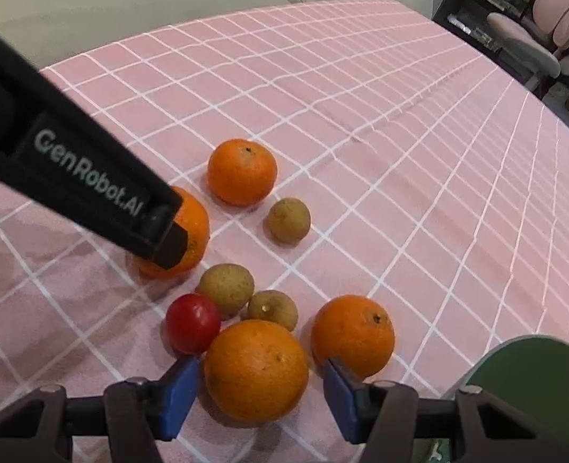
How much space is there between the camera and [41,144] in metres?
0.06

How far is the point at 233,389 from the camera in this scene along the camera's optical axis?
148 mm

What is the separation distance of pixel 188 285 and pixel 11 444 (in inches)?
6.11

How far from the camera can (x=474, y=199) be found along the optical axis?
35.8cm

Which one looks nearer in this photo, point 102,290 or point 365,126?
point 102,290

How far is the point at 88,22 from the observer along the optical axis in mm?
362

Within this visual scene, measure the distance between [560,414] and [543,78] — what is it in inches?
89.01

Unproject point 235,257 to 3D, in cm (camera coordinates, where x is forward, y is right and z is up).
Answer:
(22.8, -2.8, -1.5)

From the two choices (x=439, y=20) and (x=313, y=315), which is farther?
(x=439, y=20)

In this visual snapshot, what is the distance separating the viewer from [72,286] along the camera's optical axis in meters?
0.18

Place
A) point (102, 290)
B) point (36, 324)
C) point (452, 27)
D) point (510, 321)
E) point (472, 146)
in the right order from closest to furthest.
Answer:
point (36, 324) < point (102, 290) < point (510, 321) < point (472, 146) < point (452, 27)

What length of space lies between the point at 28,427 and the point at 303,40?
1.614 ft

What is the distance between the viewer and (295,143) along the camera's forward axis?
1.024ft

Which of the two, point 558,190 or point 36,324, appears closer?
point 36,324

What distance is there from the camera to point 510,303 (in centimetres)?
28.5

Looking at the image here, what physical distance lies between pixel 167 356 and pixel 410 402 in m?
0.13

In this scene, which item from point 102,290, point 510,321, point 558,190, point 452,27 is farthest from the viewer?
point 452,27

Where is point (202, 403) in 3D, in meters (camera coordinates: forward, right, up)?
(0.170, -0.038, -0.080)

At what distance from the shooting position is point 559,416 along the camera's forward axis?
0.582 feet

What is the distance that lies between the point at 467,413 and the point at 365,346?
0.11 m

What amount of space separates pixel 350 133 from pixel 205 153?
0.14 metres

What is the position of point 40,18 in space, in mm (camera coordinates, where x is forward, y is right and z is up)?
(338, -268, 249)

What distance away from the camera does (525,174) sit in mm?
450
